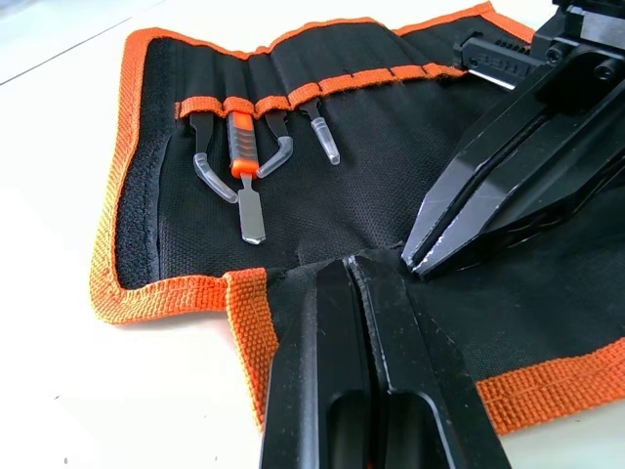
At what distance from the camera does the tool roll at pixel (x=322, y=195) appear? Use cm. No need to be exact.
13 centimetres

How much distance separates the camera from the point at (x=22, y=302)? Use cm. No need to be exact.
11 centimetres

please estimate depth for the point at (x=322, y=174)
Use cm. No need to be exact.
13 centimetres

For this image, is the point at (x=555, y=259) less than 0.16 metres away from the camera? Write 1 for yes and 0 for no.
1

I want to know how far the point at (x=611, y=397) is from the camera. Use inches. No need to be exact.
3 inches

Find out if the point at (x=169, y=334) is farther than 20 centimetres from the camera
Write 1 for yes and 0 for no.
0

